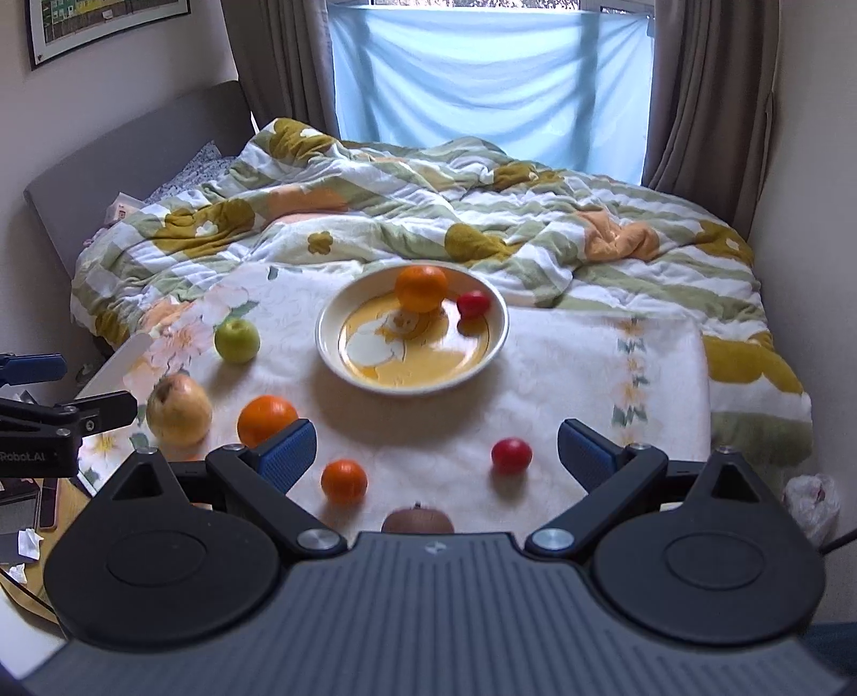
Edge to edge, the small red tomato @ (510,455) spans 3.3 cm.
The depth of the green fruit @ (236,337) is 39.2 cm.
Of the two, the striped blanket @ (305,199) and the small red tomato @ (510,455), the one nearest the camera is the small red tomato.
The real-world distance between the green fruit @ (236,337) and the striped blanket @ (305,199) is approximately 74.1 cm.
